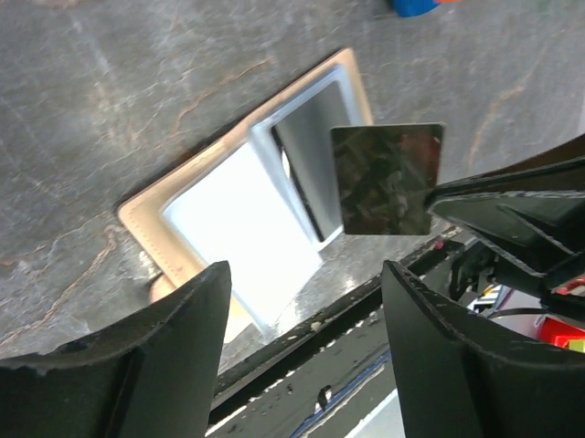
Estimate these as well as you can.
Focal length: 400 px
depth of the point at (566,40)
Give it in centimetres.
The camera is 45.5 centimetres from the point at (566,40).
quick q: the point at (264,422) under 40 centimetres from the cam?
yes
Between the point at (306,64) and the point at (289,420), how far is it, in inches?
roughly 9.9 inches
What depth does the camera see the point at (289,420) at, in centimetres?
Roughly 29.7 centimetres.
